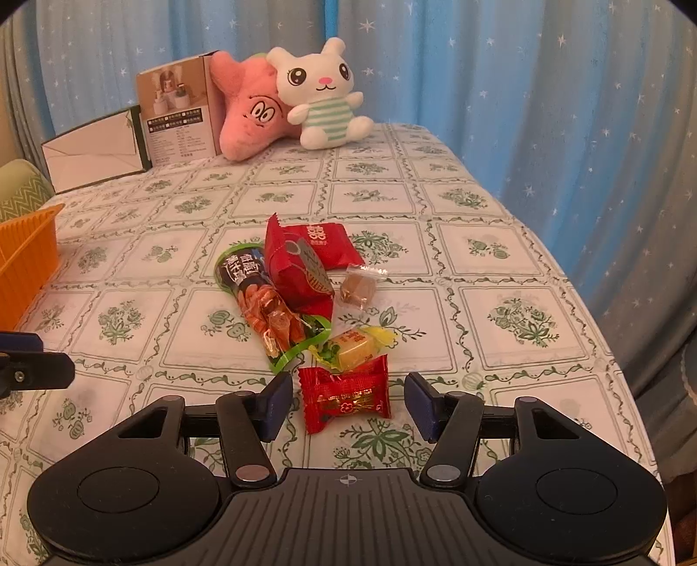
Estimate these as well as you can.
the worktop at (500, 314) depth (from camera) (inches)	8
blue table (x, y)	no blue table in this image
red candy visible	yes
